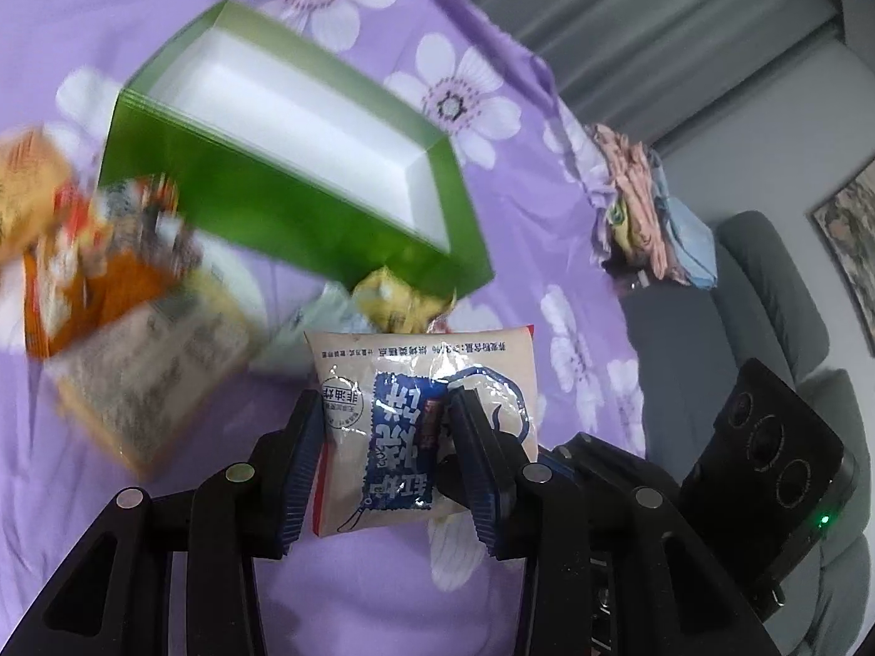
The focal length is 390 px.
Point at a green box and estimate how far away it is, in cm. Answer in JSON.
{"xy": [294, 205], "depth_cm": 20.1}
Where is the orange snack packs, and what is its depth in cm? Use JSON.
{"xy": [81, 274], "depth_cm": 11.4}
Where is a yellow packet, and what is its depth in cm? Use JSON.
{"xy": [394, 299], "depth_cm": 23.4}
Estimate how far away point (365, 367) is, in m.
0.120
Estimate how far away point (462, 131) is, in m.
0.582
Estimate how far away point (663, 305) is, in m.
0.749
